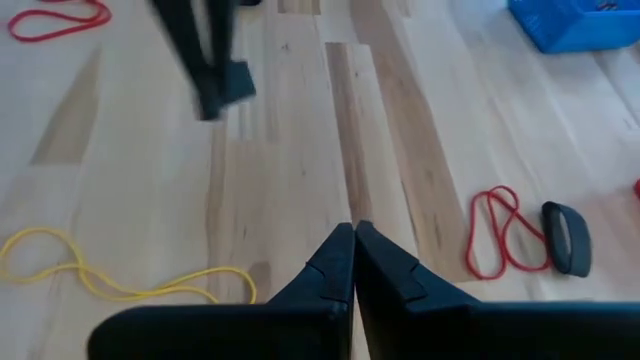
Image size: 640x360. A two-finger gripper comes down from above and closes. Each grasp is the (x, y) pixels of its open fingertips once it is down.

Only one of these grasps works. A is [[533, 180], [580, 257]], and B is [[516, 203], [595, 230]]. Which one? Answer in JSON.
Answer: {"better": "B", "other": "finger_hits_object"}

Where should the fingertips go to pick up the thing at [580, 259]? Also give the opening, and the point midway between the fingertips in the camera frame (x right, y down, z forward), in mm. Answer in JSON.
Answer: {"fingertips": [[523, 256], [596, 226]], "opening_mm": 76, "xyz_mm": [178, 46, 243]}

